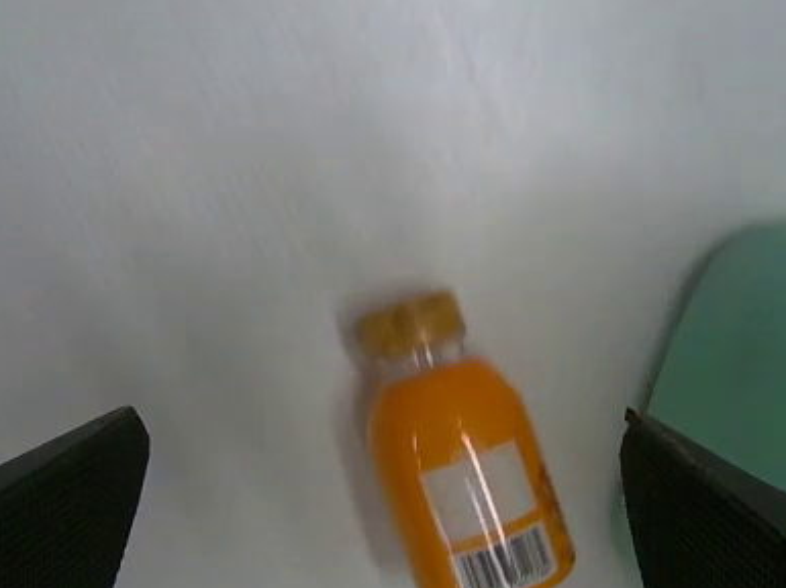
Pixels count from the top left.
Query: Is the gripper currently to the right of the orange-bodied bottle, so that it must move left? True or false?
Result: false
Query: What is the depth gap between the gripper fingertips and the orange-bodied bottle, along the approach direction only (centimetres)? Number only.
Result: 6.7
